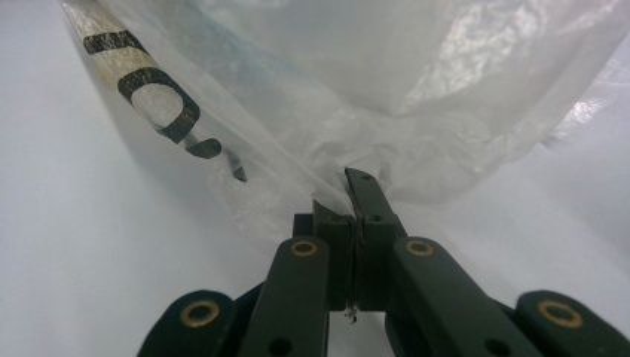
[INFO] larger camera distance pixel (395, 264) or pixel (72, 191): Pixel (72, 191)
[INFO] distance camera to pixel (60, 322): 11 cm
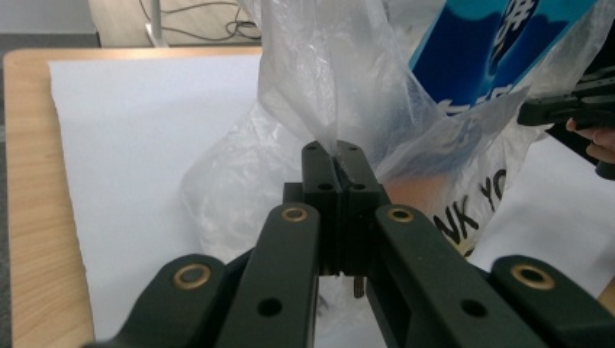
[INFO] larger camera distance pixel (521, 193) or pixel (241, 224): Pixel (521, 193)
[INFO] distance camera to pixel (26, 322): 20 cm
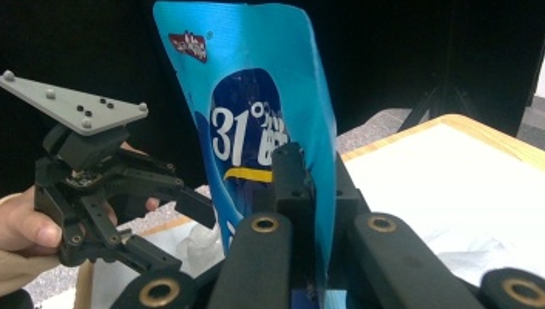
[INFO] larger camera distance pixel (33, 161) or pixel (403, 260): Pixel (33, 161)
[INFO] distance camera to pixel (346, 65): 126 cm
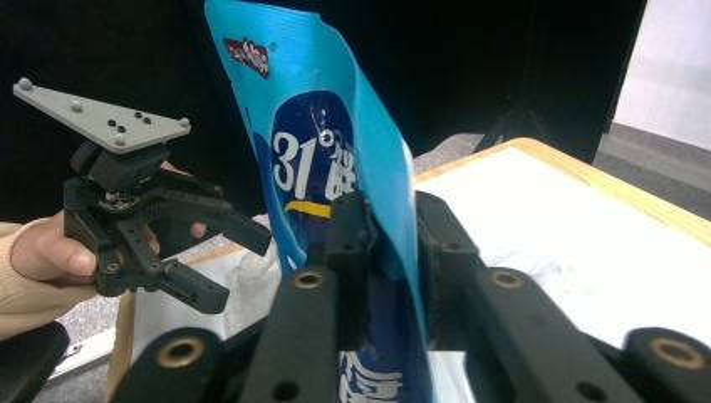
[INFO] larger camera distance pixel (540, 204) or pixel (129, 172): Pixel (540, 204)
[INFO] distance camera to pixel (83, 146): 22 cm
